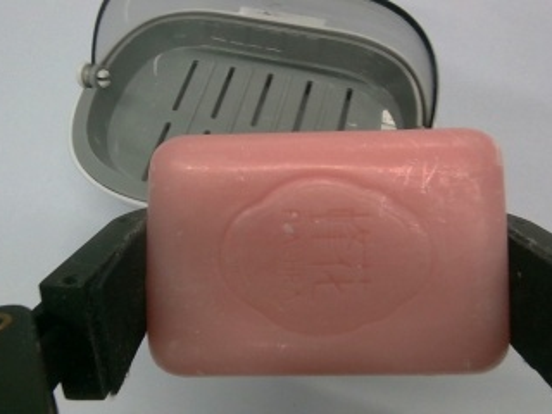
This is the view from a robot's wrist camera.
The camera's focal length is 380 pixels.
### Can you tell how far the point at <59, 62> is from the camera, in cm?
20.8 cm

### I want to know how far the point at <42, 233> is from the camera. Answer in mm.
197 mm

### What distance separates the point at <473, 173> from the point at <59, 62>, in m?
0.220 m

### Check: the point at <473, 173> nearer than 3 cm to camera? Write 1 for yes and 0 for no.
0

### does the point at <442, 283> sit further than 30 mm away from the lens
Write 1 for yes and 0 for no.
1

